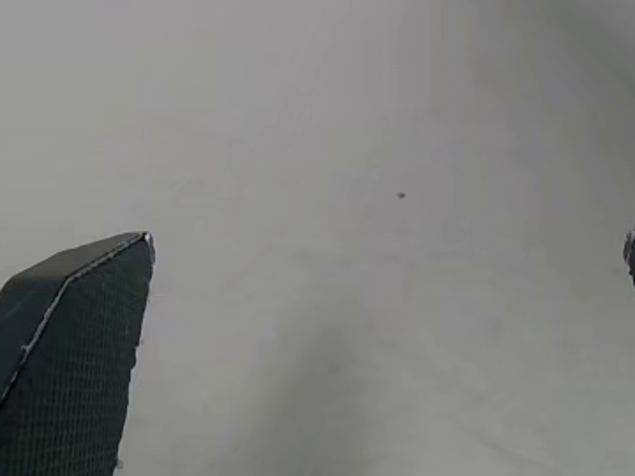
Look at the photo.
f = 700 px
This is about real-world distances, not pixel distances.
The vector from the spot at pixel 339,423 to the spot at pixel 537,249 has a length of 7.7 centimeters.
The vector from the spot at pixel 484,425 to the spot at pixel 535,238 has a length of 6.0 centimeters.
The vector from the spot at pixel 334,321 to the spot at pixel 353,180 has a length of 4.7 centimeters.
